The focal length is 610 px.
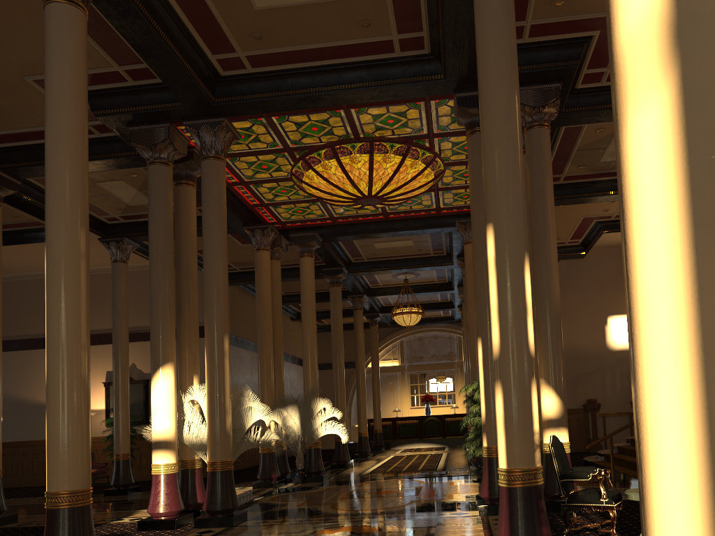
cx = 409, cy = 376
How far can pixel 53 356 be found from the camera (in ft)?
17.4

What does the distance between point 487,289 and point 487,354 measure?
3.00 feet

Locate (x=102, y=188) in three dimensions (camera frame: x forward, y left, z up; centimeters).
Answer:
(1185, 597, 367)

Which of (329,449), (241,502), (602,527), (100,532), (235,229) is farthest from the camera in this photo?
(329,449)

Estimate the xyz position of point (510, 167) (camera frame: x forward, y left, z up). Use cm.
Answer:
(505, -85, 174)

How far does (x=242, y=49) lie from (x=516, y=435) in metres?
6.27

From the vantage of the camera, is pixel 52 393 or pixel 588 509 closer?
pixel 52 393

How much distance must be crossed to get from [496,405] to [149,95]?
22.9ft

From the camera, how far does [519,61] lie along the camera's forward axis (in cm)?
809

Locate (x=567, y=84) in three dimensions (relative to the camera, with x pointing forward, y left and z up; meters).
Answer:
(8.50, -2.21, 4.08)

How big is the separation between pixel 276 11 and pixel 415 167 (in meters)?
4.28

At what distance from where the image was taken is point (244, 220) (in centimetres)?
1344

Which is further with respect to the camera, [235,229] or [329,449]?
[329,449]

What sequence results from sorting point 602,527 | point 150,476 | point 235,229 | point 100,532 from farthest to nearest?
point 150,476 > point 235,229 > point 100,532 > point 602,527

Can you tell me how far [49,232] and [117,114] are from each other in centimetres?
415

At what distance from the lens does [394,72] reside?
8238mm

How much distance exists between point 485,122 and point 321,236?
10.2 meters

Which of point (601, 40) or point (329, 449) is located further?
point (329, 449)

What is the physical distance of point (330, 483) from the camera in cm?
1360

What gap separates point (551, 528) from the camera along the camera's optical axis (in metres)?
7.05

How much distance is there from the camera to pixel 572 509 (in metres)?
6.53

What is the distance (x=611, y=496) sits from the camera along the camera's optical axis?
6.42 m

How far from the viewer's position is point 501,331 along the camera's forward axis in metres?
4.99
